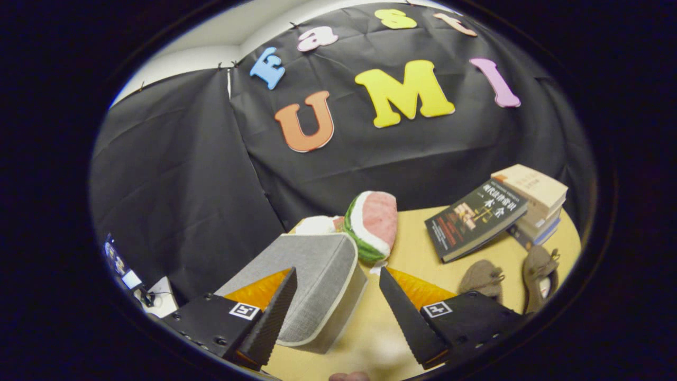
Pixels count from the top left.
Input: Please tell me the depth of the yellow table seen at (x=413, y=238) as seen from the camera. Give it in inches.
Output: 18.7 in
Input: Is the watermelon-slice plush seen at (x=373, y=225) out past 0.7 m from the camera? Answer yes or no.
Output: No
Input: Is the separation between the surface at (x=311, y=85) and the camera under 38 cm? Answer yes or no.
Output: No
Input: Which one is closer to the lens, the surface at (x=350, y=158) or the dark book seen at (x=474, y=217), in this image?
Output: The dark book seen at (x=474, y=217)
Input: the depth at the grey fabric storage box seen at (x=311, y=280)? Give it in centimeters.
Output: 22.0 cm
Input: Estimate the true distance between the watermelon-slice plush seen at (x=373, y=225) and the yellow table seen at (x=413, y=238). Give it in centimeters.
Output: 16.4 cm
